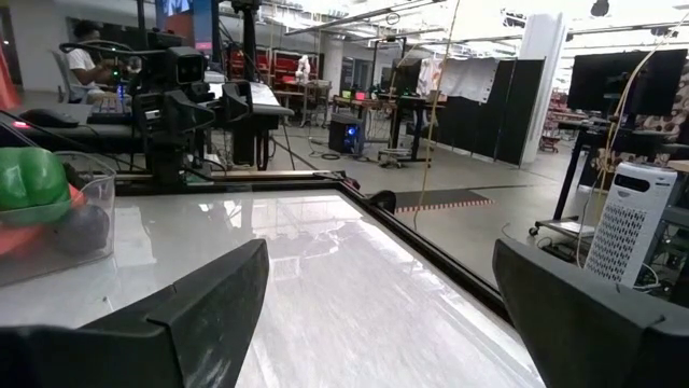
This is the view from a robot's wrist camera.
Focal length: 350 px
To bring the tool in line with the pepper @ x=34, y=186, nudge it left.
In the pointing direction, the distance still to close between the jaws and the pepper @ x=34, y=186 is 24.5 centimeters.
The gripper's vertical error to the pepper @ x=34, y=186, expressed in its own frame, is 6.1 centimeters down.
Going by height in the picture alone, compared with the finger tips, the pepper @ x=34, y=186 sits higher.
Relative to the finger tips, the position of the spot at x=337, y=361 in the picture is lower.
